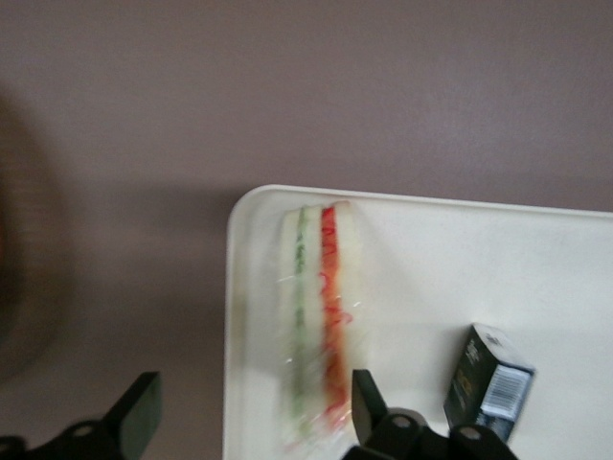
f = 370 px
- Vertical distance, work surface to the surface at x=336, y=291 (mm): 34
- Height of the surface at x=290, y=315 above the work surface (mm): 38
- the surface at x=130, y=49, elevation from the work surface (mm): 0
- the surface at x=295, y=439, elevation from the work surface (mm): 69
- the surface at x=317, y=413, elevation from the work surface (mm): 66
